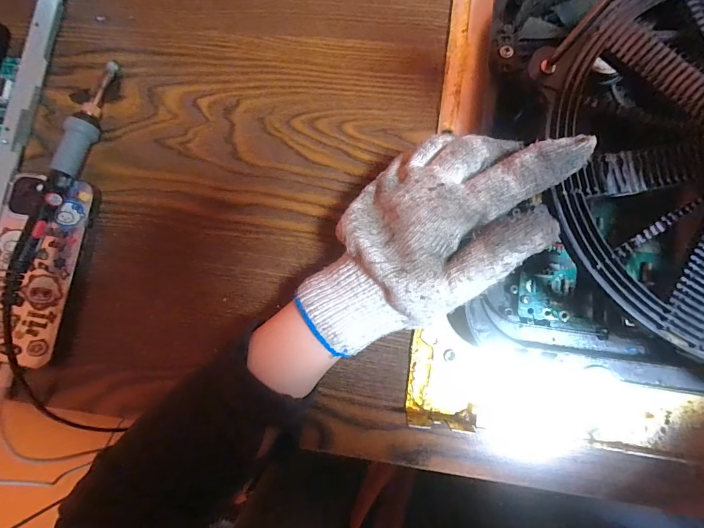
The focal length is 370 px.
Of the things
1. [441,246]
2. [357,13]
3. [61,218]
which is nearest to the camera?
[441,246]

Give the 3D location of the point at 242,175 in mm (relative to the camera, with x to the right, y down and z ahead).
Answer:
(-85, -69, 287)

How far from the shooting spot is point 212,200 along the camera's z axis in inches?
11.26

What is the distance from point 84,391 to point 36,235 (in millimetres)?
126

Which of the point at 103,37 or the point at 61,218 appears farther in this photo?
the point at 103,37

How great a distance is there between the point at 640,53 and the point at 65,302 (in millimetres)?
407

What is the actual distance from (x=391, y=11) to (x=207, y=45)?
0.508 feet

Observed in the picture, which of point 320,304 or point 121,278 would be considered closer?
point 320,304

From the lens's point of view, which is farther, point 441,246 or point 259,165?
point 259,165

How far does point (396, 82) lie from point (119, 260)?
0.836ft

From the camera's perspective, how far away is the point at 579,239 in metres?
0.197

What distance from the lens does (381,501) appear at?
0.476m

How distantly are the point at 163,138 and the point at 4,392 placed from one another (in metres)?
0.223

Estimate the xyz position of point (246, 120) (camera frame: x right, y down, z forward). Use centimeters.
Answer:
(-8.4, -11.4, 29.3)

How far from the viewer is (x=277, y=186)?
28.4cm

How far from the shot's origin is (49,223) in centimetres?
26.6

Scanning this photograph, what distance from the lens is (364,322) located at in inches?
8.42

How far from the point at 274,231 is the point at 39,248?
0.166 m

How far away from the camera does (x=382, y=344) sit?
0.268 m

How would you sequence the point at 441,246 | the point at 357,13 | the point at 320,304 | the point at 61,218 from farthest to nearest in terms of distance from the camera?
the point at 357,13
the point at 61,218
the point at 320,304
the point at 441,246

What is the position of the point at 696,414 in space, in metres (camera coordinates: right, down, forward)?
(0.228, 0.099, 0.243)

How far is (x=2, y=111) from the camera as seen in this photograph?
0.291 m

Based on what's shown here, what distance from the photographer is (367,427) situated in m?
0.260
